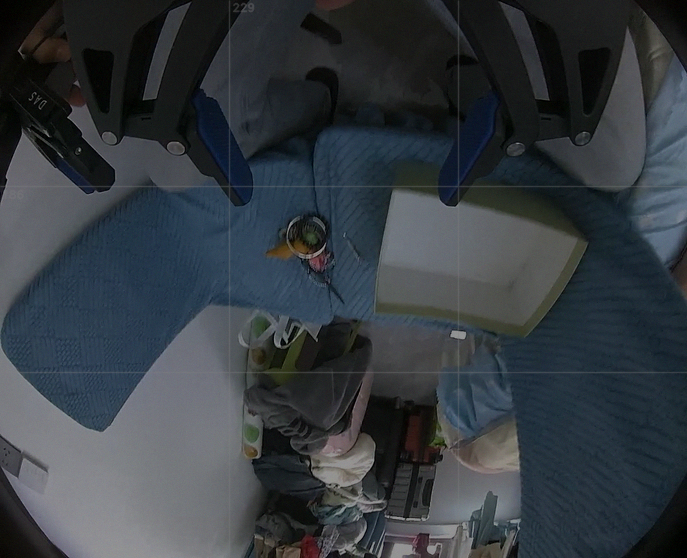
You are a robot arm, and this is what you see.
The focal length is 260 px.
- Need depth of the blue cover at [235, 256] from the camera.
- ~520 millimeters
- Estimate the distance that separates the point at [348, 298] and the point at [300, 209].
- ~196 millimeters
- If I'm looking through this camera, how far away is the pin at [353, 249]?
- ~423 millimeters
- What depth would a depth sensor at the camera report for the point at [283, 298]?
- ~557 millimeters
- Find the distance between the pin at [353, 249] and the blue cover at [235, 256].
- ~263 millimeters
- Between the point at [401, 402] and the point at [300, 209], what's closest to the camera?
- the point at [300, 209]
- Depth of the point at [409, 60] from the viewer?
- ~503 millimeters
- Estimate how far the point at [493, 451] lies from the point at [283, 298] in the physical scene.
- ~584 millimeters
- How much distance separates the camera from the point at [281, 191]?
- ~387 millimeters
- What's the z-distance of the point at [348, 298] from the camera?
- ~504 millimeters
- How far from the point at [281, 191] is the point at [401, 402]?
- ~1651 millimeters
